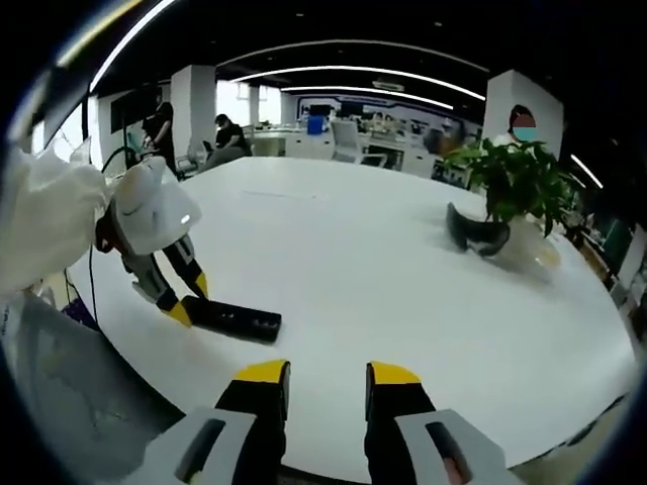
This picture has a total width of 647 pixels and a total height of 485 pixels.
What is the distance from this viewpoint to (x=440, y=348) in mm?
230

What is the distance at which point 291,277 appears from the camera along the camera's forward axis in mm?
327

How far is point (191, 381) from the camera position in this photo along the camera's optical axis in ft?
0.577

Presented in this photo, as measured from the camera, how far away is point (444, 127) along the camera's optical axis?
12.597 ft

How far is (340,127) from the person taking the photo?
1.880 m

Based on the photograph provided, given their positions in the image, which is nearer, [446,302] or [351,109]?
[446,302]

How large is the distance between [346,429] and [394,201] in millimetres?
609

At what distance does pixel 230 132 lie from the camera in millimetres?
2250

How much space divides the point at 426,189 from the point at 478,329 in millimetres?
699

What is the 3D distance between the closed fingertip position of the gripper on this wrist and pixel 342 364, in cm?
10.8

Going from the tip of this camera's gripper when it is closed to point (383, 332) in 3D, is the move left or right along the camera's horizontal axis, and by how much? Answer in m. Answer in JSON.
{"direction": "right", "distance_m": 0.063}

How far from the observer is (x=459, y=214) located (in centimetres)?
42.2

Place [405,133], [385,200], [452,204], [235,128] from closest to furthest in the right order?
[452,204] → [385,200] → [235,128] → [405,133]

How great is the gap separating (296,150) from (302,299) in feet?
9.164

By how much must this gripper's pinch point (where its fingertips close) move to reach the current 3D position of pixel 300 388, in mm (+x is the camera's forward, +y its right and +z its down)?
(63, -36, 77)

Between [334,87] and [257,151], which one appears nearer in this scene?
[257,151]

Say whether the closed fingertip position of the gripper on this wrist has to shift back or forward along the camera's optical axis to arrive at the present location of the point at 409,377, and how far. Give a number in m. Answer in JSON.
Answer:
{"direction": "back", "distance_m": 0.045}

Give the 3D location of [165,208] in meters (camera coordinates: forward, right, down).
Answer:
(0.126, -0.122, -0.039)

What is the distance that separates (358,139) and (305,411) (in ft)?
6.971

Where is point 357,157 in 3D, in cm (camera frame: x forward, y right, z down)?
(192.1, 31.9, -102.1)

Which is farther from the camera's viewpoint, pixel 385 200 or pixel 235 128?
pixel 235 128

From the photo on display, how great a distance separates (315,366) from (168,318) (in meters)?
0.218

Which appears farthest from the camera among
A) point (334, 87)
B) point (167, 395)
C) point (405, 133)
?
point (334, 87)

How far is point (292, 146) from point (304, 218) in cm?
259.3

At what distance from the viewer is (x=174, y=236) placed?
0.137 meters

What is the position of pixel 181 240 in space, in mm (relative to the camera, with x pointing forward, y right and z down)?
(214, -173, -23)

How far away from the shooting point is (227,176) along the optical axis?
0.808m
